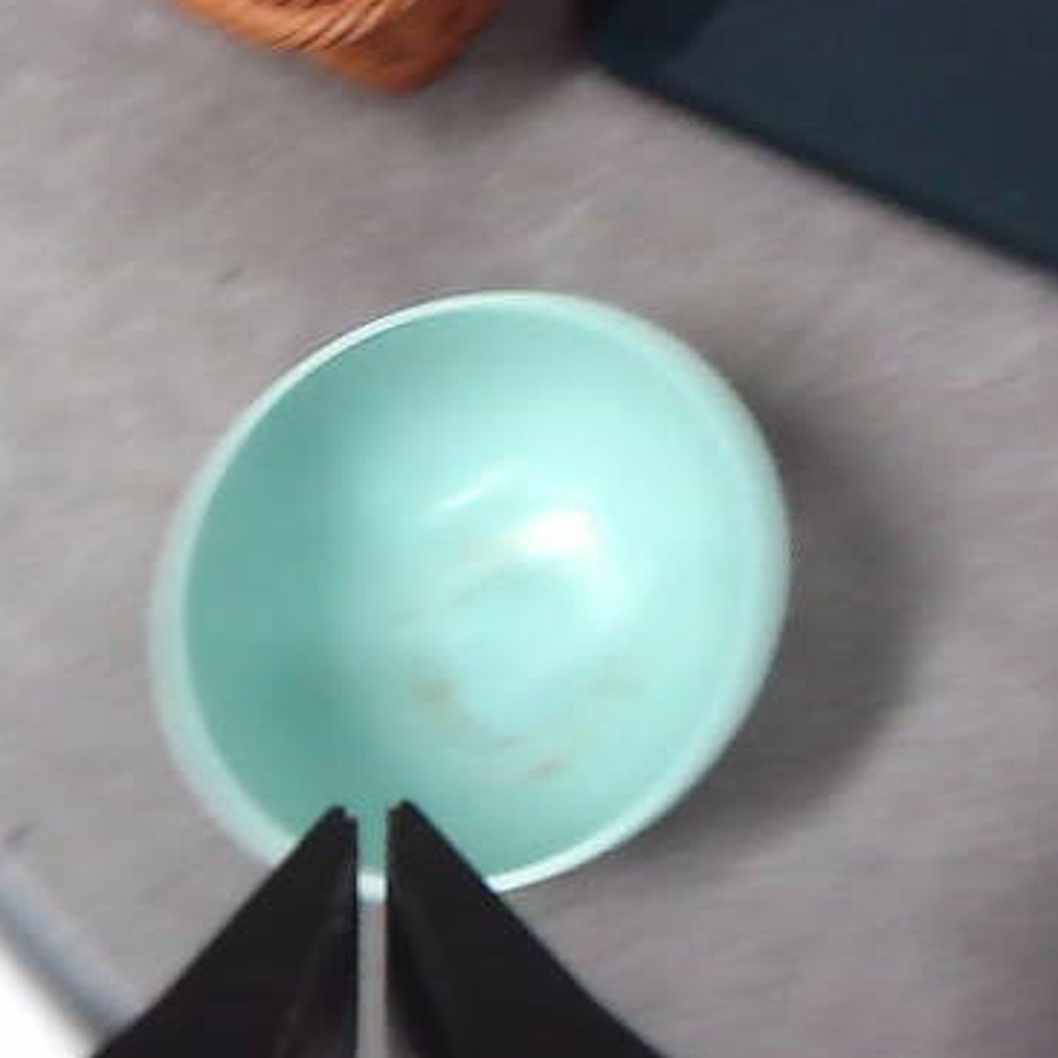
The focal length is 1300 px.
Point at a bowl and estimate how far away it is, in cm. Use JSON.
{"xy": [473, 569], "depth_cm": 30.6}
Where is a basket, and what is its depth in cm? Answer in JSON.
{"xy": [378, 1], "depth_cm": 29.9}
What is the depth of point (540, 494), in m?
0.304
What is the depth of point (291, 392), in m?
0.285
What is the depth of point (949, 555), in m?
0.273
